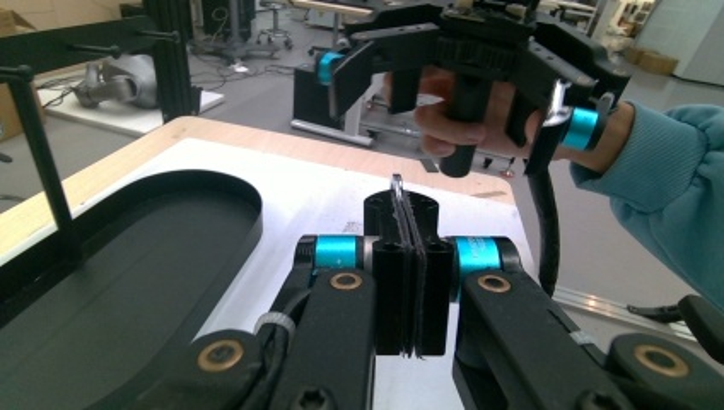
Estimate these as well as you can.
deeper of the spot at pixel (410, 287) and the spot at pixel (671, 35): the spot at pixel (671, 35)
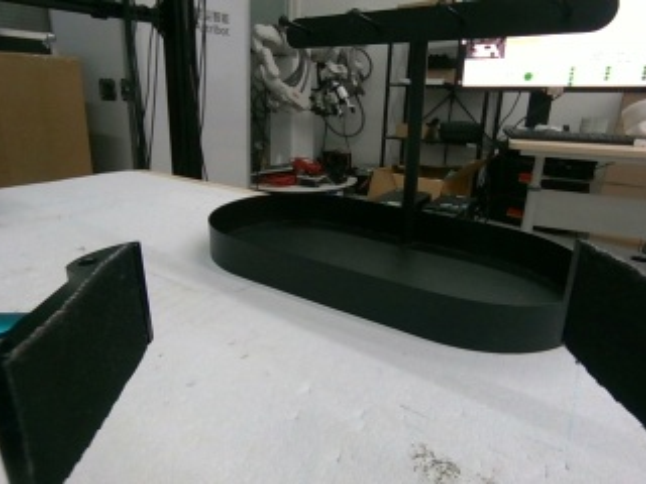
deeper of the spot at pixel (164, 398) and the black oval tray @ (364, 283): the black oval tray @ (364, 283)
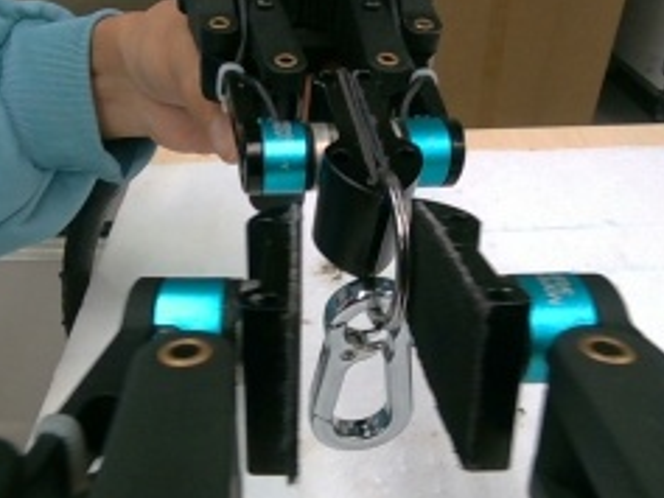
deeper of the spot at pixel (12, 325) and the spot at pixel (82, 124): the spot at pixel (12, 325)
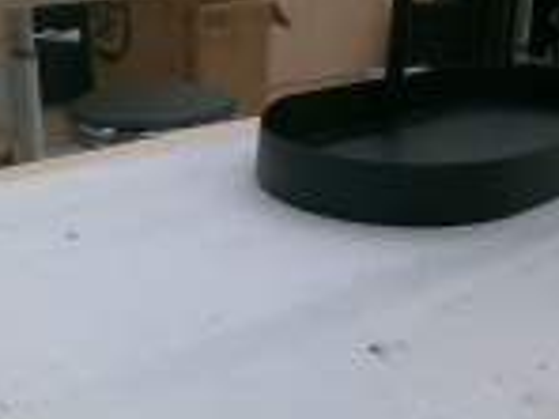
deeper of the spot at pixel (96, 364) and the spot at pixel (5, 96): the spot at pixel (5, 96)
